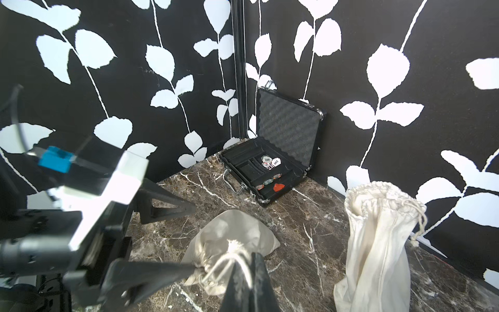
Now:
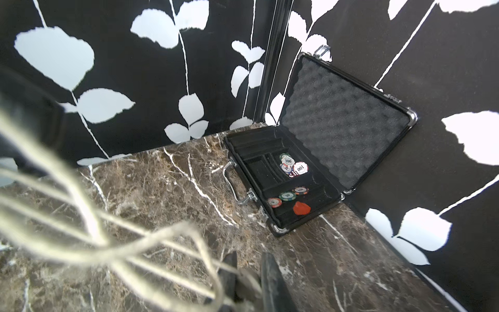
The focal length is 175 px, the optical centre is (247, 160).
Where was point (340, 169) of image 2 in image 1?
[300, 155]
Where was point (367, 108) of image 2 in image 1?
[301, 113]
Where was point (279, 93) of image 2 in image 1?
[252, 115]
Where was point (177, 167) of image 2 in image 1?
[192, 181]
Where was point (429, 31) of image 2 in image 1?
[316, 65]
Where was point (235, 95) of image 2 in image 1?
[221, 124]
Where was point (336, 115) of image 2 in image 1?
[287, 121]
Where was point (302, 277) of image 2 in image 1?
[283, 226]
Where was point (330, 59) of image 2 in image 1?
[275, 88]
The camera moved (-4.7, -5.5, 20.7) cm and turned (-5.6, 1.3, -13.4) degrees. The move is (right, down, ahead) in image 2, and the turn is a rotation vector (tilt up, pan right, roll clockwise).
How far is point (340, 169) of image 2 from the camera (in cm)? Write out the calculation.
Same point in image 1: (300, 155)
Lens distortion: small
Corrected for the turn = (300, 155) rotated by (5.6, -1.3, 13.4) degrees = (298, 150)
Disparity in x = 298 - 340 = -42 px
Pixels from centre = 298 - 247 = 51 px
Depth = (focal length × move right - pixels from centre × move ahead) / disparity = (175 × (-4.7) - 51 × 20.7) / (-42) = (-822.5 - 1055.7) / (-42) = -1878.2 / (-42) = 44.7 cm
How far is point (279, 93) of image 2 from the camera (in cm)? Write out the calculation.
Same point in image 1: (252, 115)
Lens distortion: small, but non-square pixels can throw off triangulation
Depth by eye ≈ 60.1 cm
